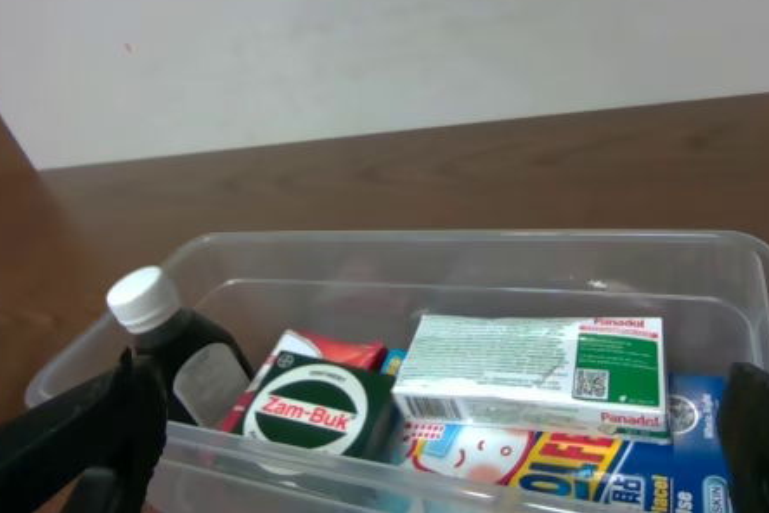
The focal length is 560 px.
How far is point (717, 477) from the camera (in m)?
0.209
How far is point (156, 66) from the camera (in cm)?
76.6
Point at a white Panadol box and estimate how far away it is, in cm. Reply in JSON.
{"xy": [562, 375], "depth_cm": 23.7}
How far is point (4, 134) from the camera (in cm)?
93.3
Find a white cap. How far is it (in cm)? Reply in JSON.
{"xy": [142, 298], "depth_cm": 27.1}
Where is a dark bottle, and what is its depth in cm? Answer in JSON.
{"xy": [196, 352], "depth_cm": 29.3}
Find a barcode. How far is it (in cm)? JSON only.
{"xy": [428, 408], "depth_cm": 25.7}
